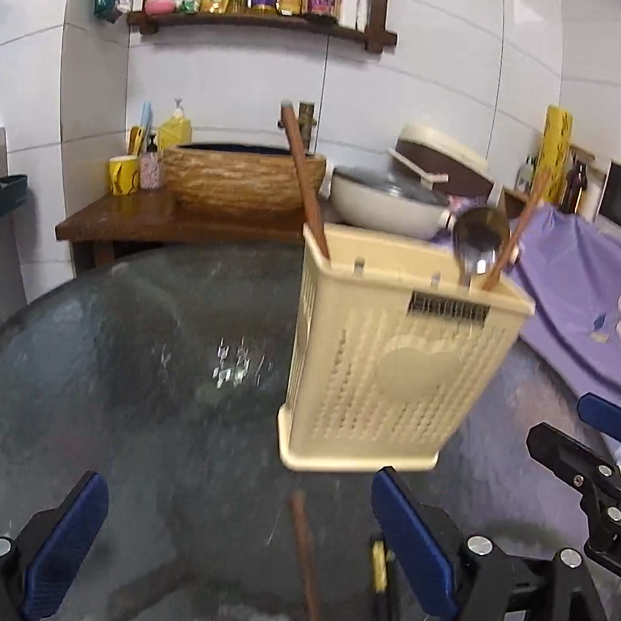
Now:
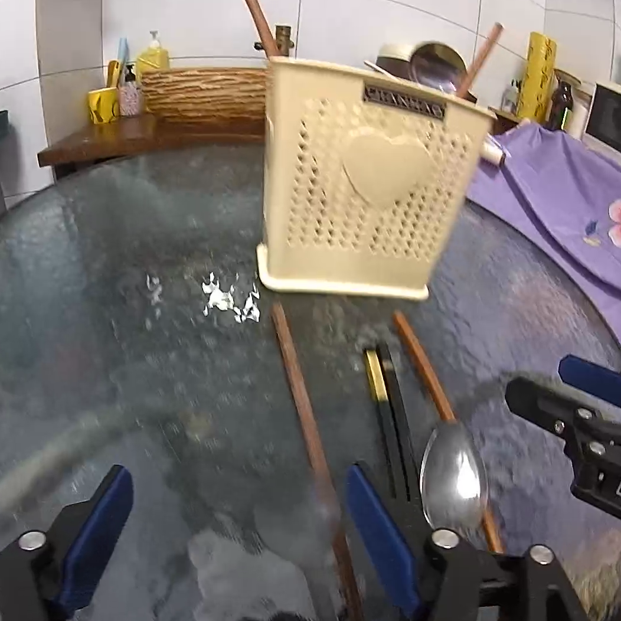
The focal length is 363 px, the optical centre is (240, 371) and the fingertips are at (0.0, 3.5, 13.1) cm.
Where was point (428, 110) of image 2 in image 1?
[470, 314]
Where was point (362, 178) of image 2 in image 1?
[393, 379]
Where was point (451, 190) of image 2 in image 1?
[476, 378]
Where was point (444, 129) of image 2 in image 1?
[481, 330]
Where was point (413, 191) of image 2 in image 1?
[440, 384]
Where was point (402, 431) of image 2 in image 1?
[393, 619]
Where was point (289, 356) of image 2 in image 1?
[302, 542]
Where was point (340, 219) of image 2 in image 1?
[366, 410]
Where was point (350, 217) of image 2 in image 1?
[375, 408]
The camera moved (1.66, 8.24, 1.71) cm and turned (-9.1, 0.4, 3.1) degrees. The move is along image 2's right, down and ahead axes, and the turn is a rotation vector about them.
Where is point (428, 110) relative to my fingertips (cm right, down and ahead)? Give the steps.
In image 1: (470, 314)
Lens distortion: too large to triangulate
Depth by eye ≈ 14.5 cm
Right of the camera ≈ 10.6 cm
Down from the camera ≈ -14.8 cm
Offset = (right, down, depth) − fingertips = (10.6, -14.8, 14.5) − (0.0, 3.5, 13.1) = (10.6, -18.3, 1.4) cm
Between the fingers? no
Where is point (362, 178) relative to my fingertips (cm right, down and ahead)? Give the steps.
In image 1: (393, 379)
Lens distortion: too large to triangulate
Depth by eye ≈ 18.5 cm
Right of the camera ≈ 7.2 cm
Down from the camera ≈ -11.5 cm
Offset = (right, down, depth) − fingertips = (7.2, -11.5, 18.5) − (0.0, 3.5, 13.1) = (7.2, -15.0, 5.4) cm
Between the fingers? no
